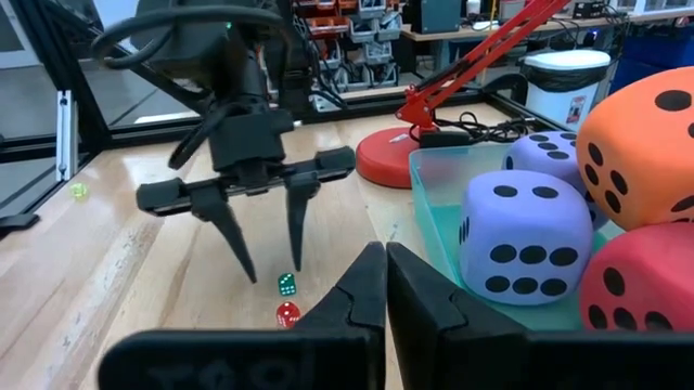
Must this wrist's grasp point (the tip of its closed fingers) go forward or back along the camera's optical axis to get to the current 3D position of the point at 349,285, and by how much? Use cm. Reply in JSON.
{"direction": "back", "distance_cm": 3.4}

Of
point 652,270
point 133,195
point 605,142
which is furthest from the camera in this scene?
point 133,195

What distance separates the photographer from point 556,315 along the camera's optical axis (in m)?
0.259

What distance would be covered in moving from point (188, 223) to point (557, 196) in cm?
36.7

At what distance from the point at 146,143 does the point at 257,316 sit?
1.592 ft

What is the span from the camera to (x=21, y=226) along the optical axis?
41.6cm

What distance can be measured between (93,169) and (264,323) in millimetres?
455

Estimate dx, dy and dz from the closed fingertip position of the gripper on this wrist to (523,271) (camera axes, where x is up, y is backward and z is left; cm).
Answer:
(-3.3, -13.8, -11.1)

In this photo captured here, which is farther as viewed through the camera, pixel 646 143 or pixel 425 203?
pixel 425 203

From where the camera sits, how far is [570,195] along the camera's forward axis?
0.249 m

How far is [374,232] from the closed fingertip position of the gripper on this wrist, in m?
0.257

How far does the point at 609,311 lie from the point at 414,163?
0.209m

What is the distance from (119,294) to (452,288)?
33.9 centimetres

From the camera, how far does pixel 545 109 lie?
1.979 m

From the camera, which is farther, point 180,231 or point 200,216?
point 180,231

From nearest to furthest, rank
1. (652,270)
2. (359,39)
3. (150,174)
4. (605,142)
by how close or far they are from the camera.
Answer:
(652,270)
(605,142)
(150,174)
(359,39)

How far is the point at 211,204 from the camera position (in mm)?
284

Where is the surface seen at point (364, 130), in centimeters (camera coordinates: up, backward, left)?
(11.6, -60.8, -2.6)

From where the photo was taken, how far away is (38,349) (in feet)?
0.891

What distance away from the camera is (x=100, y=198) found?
18.49 inches

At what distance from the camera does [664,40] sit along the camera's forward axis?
228.4 centimetres

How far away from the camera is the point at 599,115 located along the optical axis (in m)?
0.229

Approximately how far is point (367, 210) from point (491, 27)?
2.021m

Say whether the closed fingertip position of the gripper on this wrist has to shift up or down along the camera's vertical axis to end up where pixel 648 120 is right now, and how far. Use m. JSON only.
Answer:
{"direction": "up", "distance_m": 0.064}

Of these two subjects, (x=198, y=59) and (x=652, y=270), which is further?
(x=198, y=59)

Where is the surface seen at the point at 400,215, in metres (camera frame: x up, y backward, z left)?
(-0.018, -0.388, -0.056)

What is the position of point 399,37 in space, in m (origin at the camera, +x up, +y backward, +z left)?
(0.955, -2.097, -0.296)
